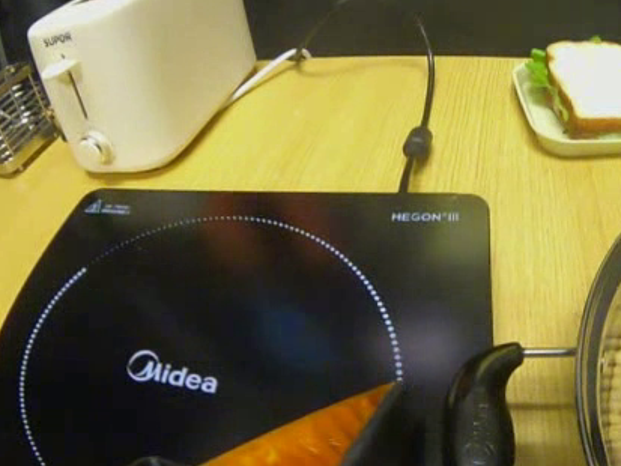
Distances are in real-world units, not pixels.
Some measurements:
The spot at (438, 187) and the spot at (432, 379) sit about 17.2 cm from each other.
From where the picture was taken, the spot at (459, 232) is about 21.3 cm away.
From the lens, the spot at (378, 343) is about 18.1 cm away.
When the spot at (560, 438) and the spot at (432, 145) are compared by distance to the camera, the closer is the spot at (560, 438).
The nearer to the camera, of the spot at (215, 179) and the spot at (432, 379), is the spot at (432, 379).
Measured in 3D, the distance from the spot at (459, 232) to the spot at (378, 343) is 7.3 cm.
From the viewpoint of this photo, the spot at (438, 187) is 30.1 cm away.
